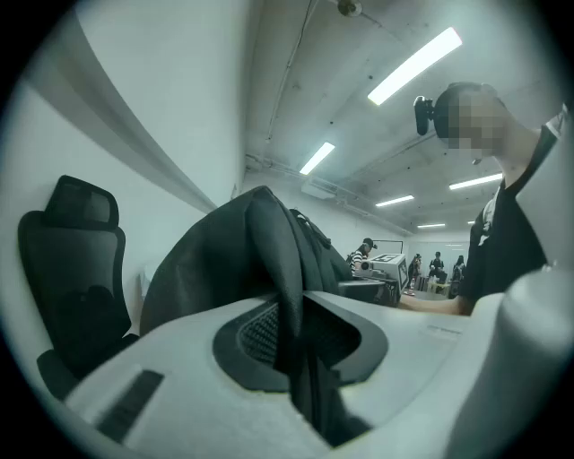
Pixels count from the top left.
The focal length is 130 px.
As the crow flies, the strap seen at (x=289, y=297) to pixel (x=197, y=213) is 212 cm.
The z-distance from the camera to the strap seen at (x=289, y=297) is 9 cm.
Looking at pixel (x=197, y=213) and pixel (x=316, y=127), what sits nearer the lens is pixel (x=197, y=213).
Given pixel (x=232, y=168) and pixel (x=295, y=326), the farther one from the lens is pixel (x=232, y=168).
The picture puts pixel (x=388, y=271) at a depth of 21 cm.
